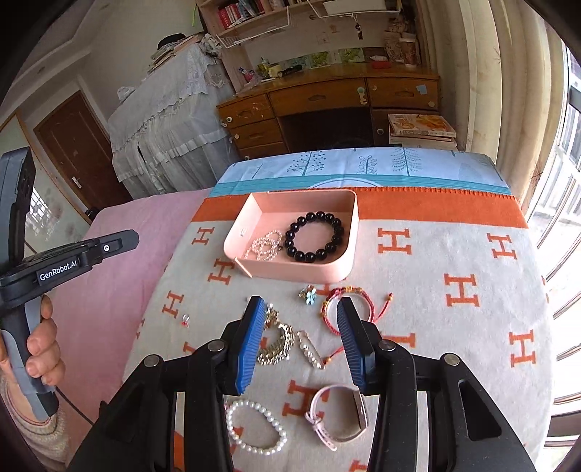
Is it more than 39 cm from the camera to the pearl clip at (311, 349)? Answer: No
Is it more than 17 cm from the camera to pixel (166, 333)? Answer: Yes
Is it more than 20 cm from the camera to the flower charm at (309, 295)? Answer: Yes
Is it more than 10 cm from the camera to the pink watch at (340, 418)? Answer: Yes
